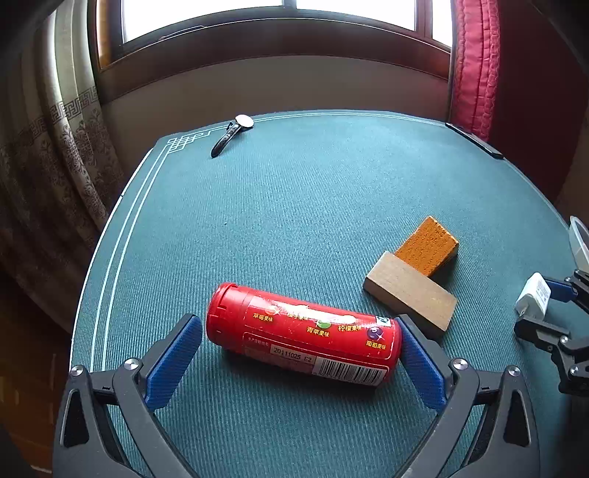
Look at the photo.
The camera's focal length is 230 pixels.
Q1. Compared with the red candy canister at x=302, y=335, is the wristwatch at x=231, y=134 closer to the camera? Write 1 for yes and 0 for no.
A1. 0

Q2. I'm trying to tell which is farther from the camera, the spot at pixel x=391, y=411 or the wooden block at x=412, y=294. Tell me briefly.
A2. Farther: the wooden block at x=412, y=294

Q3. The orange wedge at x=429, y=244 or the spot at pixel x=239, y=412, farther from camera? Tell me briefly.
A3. Looks like the orange wedge at x=429, y=244.

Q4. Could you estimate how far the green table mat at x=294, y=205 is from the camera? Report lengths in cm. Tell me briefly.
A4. Roughly 18.8 cm.

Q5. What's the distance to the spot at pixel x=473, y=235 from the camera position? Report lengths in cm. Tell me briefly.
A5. Looks like 16.4 cm.

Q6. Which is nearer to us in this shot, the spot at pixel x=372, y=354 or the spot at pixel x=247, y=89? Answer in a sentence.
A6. The spot at pixel x=372, y=354 is nearer the lens.

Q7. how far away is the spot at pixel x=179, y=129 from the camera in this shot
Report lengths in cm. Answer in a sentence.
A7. Its depth is about 47.9 cm.

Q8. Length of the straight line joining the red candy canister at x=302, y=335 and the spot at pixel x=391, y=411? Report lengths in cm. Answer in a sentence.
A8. My estimate is 6.7 cm.

